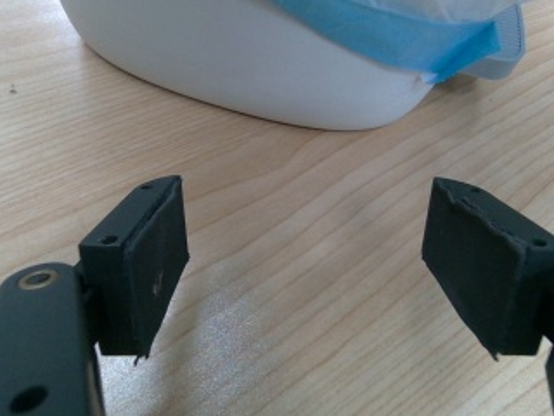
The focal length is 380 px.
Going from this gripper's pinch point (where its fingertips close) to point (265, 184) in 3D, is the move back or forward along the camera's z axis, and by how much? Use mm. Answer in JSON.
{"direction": "forward", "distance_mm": 39}

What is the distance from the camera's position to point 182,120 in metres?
0.158

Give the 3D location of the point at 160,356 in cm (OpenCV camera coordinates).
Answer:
(-3.4, 4.3, 11.0)

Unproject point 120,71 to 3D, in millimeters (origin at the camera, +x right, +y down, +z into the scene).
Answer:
(-70, -61, 169)

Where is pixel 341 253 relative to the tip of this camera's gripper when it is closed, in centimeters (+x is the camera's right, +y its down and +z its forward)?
(1.7, 2.1, 2.7)

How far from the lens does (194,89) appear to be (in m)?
0.155

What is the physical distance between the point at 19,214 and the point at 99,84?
2.64 inches

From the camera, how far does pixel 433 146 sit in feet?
0.552

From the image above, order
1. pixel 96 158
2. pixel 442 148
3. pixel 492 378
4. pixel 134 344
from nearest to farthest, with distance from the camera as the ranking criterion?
pixel 134 344, pixel 492 378, pixel 96 158, pixel 442 148

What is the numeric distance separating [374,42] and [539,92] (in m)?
0.137

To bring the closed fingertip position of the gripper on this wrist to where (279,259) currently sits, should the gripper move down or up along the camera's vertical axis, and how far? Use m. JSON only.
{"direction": "down", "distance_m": 0.022}

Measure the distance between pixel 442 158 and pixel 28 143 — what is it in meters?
0.169

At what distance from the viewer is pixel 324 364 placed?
0.114 meters

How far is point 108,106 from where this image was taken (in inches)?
6.19

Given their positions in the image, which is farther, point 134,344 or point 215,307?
point 215,307

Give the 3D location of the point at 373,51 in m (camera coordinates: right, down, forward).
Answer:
(0.031, -0.051, 0.122)

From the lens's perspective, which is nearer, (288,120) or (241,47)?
(241,47)

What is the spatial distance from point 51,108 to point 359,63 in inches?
4.84

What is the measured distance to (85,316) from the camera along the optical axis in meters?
0.062

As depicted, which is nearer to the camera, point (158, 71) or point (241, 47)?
point (241, 47)

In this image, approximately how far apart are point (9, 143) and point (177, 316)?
0.094 meters

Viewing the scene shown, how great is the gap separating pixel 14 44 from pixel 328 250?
167mm

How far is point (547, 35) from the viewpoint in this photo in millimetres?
232

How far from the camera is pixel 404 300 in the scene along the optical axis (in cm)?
12.7

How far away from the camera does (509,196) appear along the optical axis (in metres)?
0.158

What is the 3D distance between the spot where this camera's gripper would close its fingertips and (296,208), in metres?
0.035

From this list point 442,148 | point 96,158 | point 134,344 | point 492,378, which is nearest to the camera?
point 134,344
